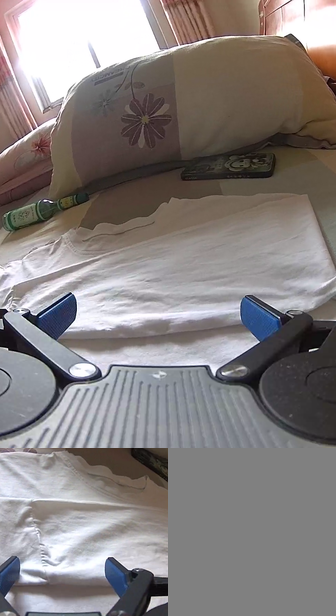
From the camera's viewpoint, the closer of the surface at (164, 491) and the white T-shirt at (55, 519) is the white T-shirt at (55, 519).
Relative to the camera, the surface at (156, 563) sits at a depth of 23.4 cm.
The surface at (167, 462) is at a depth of 52.9 cm.
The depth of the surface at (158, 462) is 46.7 cm.
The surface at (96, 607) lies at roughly 16.9 cm from the camera.
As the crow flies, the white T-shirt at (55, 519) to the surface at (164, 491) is 27.5 cm.
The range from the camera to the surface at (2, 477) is 21.0 cm.
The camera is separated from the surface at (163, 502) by 34.4 cm.
